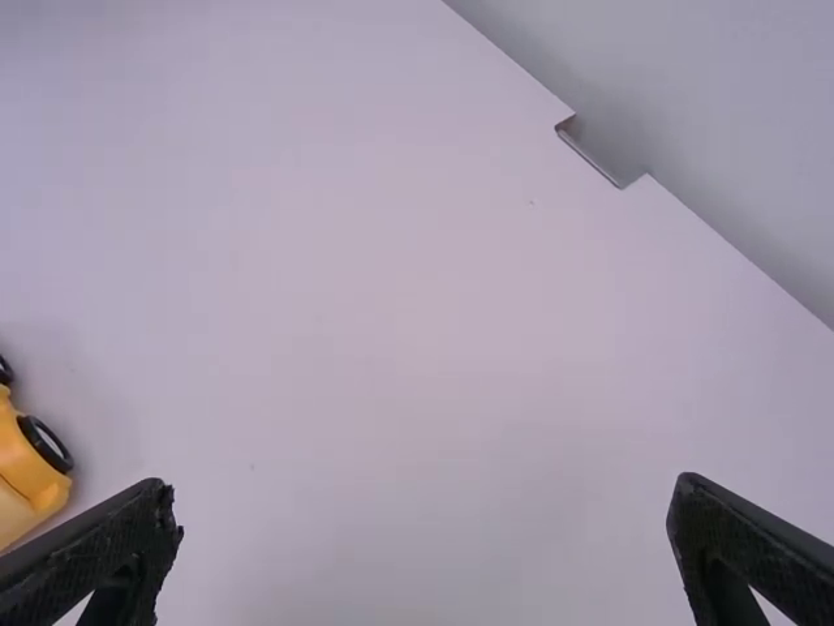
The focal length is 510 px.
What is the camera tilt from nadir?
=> approximately 30 deg
